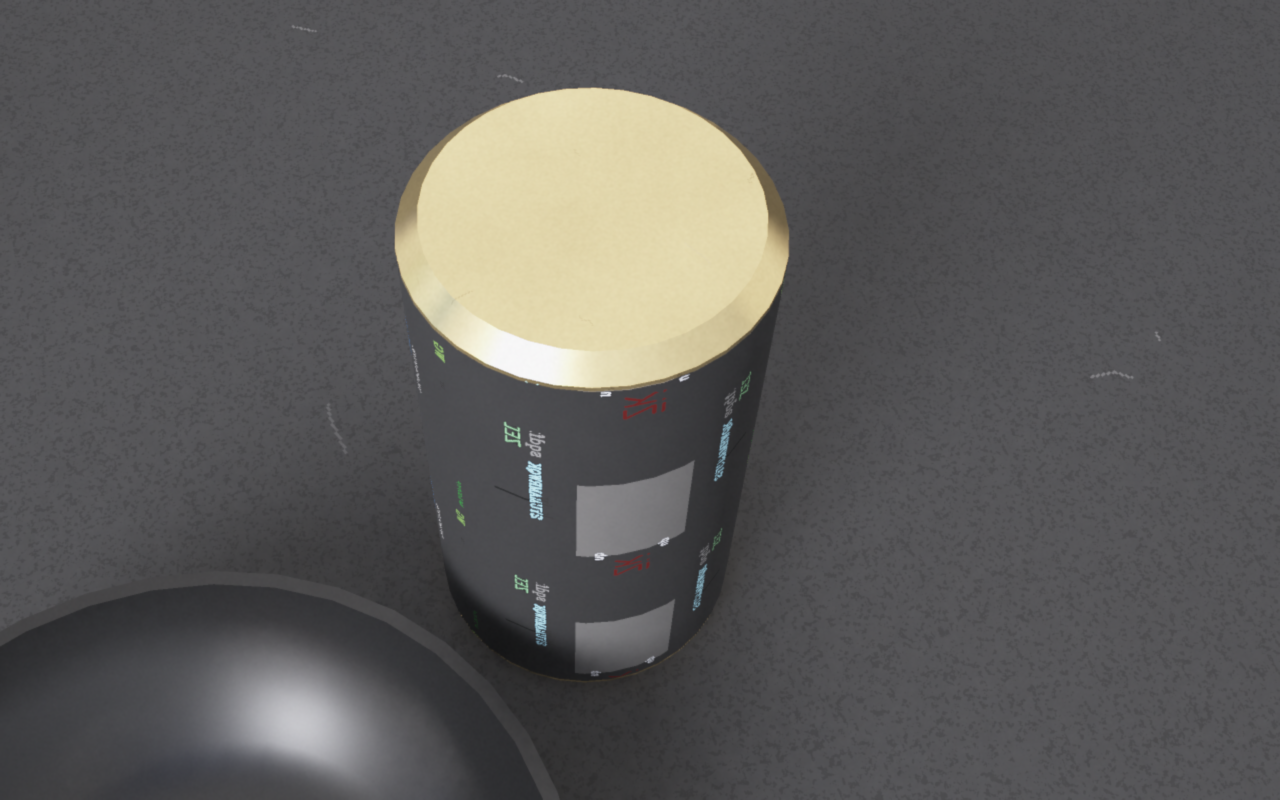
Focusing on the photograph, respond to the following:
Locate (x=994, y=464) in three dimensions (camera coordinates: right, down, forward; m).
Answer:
(0.089, 0.016, 0.350)

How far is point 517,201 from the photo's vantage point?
0.756 feet

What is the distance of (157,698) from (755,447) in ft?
0.50

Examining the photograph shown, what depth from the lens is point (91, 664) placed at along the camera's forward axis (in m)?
0.28

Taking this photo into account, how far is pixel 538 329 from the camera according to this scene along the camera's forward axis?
8.48 inches

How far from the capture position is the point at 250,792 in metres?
0.29

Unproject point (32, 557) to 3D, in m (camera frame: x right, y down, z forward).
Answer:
(-0.142, 0.037, 0.324)

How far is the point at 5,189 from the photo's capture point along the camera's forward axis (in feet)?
1.27

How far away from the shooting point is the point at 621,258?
0.22 meters

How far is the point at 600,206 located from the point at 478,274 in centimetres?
2.4

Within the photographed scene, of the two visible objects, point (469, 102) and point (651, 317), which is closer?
point (651, 317)

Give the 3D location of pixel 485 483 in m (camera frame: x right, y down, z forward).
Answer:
(-0.028, 0.015, 0.249)

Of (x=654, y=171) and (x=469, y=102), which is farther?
(x=469, y=102)

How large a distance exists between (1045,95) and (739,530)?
0.18m

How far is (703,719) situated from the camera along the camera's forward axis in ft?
1.01

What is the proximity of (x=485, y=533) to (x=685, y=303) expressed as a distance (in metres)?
0.07

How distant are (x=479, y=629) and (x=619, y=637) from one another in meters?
0.04

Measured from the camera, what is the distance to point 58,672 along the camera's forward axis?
28.2cm

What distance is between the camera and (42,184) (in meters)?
0.39

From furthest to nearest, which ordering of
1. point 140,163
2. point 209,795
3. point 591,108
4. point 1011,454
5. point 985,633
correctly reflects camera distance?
point 140,163 > point 1011,454 > point 985,633 > point 209,795 > point 591,108

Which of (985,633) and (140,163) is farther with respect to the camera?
(140,163)

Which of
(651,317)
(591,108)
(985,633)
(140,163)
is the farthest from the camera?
(140,163)

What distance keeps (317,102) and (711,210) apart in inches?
8.61
